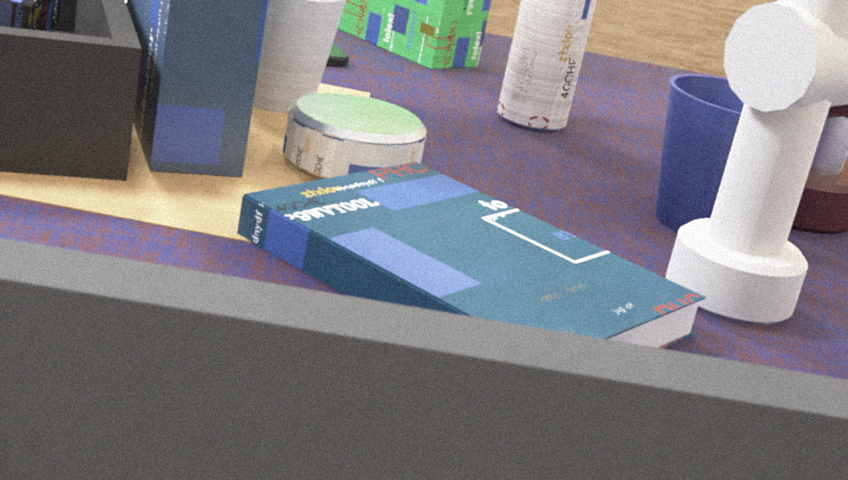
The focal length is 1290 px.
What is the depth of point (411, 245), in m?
0.638
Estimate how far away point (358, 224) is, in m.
0.650
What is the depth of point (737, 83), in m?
0.662
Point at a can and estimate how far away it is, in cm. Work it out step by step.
Position in the image: (350, 135)
Edge pixels: (285, 136), (425, 136)
Span in the image = 425 − 285 = 140 px
Physical span ≈ 8.4 cm
Depth = focal length × physical span ÷ span in the image = 1290 × 8.4 ÷ 140 = 77.4 cm
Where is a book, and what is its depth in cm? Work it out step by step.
Position in the image: (461, 256)
Edge pixels: (241, 205), (659, 275)
Span in the image = √((659 − 241)² + (275 − 205)²) = 424 px
Physical span ≈ 21.8 cm
Depth = focal length × physical span ÷ span in the image = 1290 × 21.8 ÷ 424 = 66.3 cm
